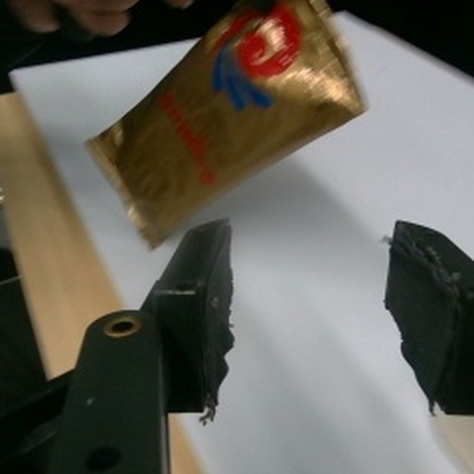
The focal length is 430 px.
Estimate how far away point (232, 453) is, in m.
0.228
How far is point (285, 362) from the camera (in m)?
0.266
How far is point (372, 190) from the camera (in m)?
0.389
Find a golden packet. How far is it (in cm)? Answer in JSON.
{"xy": [257, 91], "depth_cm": 24.3}
